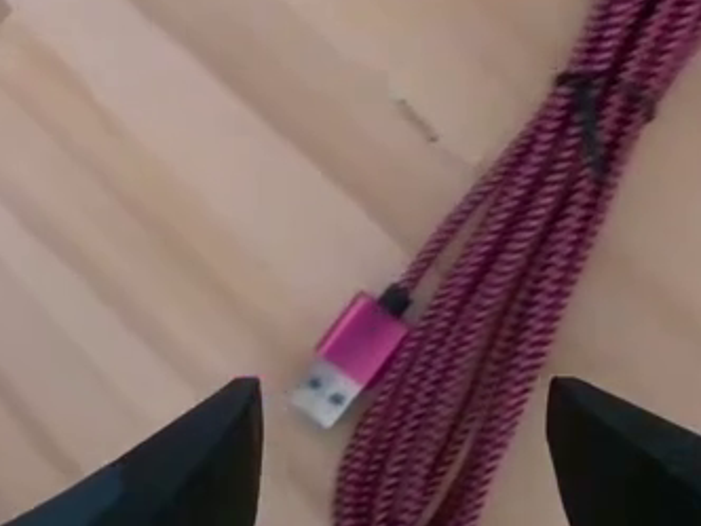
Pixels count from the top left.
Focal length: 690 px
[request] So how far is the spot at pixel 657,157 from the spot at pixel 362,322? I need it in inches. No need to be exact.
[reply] approx 3 inches
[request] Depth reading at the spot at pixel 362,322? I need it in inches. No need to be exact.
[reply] 6 inches from the camera.
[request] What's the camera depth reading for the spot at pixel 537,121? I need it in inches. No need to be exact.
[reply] Somewhere near 6 inches.
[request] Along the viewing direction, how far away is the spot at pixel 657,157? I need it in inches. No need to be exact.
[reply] 6 inches, roughly.
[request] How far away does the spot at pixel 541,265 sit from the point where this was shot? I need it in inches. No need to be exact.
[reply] Looks like 5 inches.
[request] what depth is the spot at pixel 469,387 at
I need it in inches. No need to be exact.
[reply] Its depth is about 6 inches.
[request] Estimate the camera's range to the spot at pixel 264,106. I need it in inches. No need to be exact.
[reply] Approximately 6 inches.
